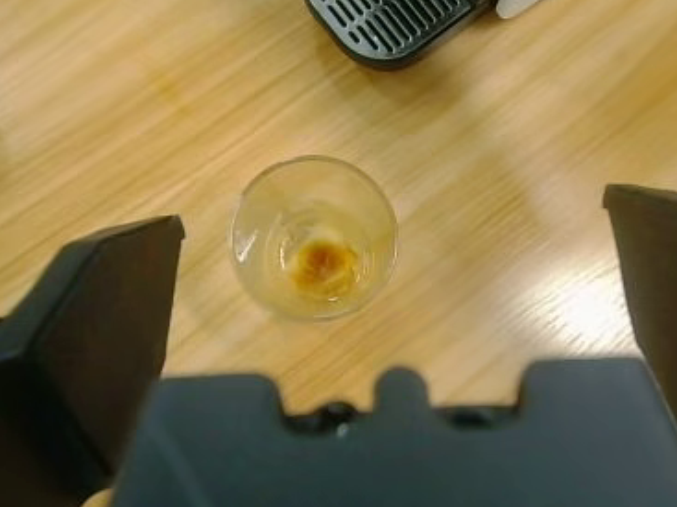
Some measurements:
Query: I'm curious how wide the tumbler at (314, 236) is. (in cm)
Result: roughly 9.4 centimeters
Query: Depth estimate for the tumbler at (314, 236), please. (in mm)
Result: The depth is 314 millimeters.
